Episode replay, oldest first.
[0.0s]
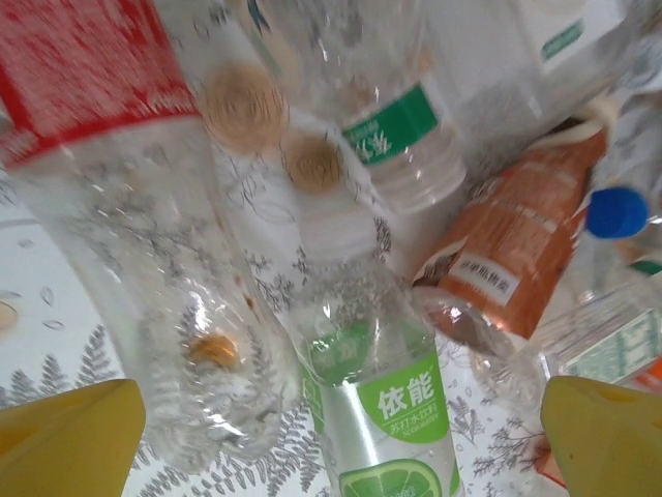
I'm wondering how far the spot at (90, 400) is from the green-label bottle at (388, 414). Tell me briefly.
115 mm
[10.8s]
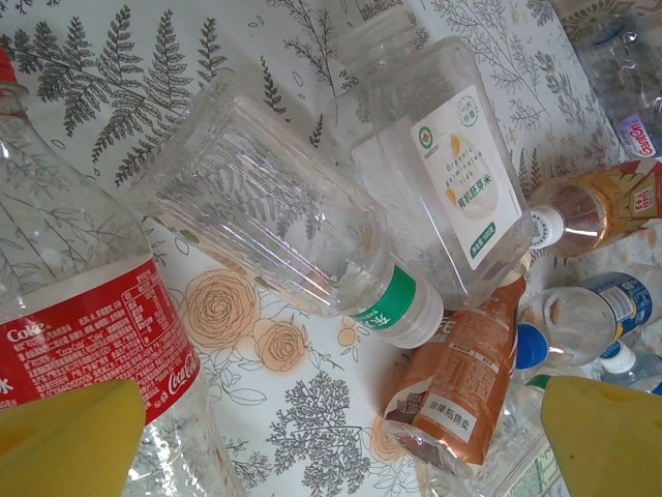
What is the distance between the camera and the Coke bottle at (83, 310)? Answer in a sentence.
I'd say 113 mm.
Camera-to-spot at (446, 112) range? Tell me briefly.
Roughly 213 mm.
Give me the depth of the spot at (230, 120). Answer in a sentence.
The spot at (230, 120) sits about 141 mm away.
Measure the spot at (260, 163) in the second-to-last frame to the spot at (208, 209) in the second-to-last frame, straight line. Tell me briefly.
Looks like 60 mm.
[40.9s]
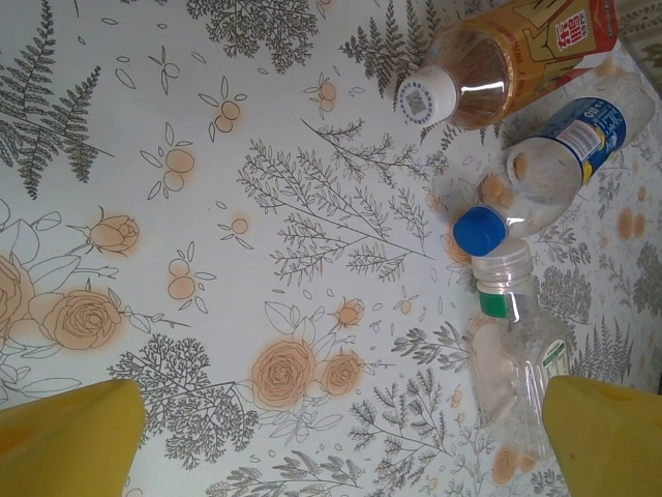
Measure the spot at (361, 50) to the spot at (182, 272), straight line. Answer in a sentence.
They're about 168 mm apart.
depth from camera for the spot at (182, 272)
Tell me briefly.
Roughly 197 mm from the viewpoint.
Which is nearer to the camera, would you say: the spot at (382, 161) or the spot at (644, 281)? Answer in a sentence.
The spot at (382, 161) is closest.
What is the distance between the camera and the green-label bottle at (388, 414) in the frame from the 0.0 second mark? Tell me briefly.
Roughly 161 mm from the viewpoint.
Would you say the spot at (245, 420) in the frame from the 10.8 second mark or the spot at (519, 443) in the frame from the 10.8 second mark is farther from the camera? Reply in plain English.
Looks like the spot at (519, 443) in the frame from the 10.8 second mark.
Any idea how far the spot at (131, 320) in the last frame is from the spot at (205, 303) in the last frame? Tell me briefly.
About 34 mm apart.
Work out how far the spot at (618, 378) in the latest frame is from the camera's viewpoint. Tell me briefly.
Depth: 487 mm.
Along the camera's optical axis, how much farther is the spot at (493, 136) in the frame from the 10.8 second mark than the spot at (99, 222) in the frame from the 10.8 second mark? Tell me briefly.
Estimated 64 mm.
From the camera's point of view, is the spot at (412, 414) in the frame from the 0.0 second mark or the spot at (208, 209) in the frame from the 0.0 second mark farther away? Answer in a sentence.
It's the spot at (412, 414) in the frame from the 0.0 second mark.
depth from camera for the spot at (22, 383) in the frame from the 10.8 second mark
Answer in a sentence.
I'd estimate 109 mm.
